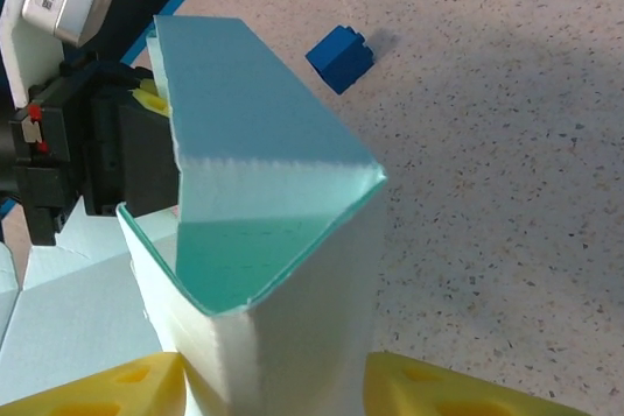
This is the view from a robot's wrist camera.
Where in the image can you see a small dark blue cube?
column 338, row 57
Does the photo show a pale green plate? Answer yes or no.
No
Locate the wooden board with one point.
Not in frame
